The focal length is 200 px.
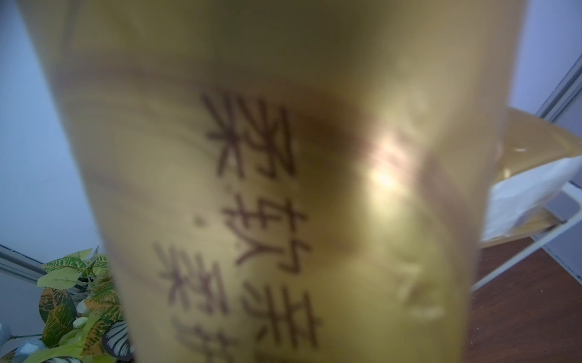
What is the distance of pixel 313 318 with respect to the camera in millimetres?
86

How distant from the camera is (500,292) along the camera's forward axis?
411mm

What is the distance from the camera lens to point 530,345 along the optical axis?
35.9 cm

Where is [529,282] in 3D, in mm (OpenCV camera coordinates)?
(491, 169, 417)

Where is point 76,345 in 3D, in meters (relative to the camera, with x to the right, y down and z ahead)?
(-0.223, 0.147, 0.211)

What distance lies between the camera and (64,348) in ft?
0.698

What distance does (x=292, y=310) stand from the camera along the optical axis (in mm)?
85

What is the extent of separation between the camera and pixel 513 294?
1.336 feet

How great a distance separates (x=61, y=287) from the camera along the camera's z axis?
10.83 inches

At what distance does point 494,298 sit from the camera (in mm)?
406

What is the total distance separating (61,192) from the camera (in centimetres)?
32.7
